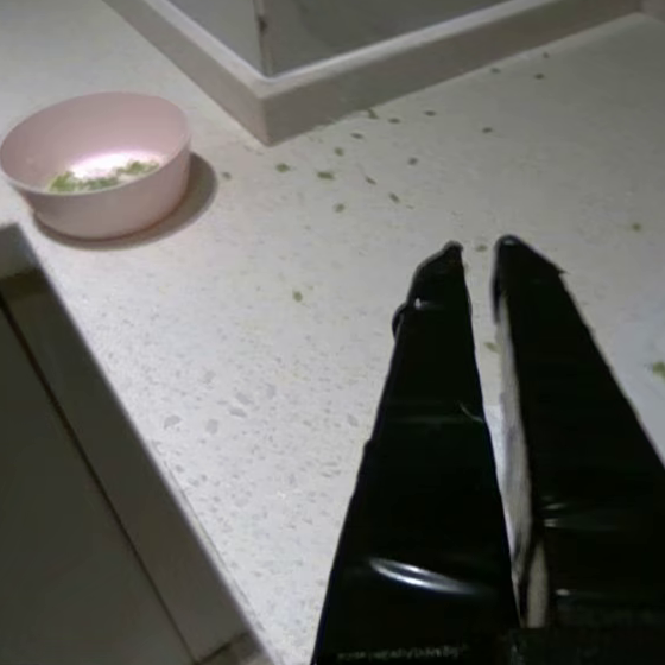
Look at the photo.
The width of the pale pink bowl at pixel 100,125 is 12.1 cm.
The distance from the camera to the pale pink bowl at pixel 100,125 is 55.2 cm.
